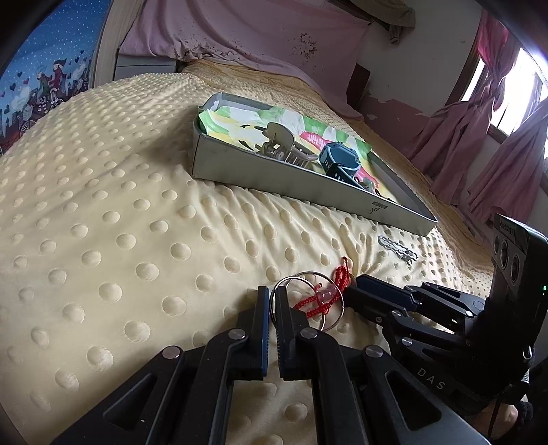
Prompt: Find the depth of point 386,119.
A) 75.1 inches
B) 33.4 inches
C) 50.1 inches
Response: C) 50.1 inches

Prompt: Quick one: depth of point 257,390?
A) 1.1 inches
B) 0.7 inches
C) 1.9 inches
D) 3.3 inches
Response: D) 3.3 inches

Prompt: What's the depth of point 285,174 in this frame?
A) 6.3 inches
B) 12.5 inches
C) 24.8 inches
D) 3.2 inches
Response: A) 6.3 inches

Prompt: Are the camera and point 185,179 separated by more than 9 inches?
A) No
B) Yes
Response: A) No

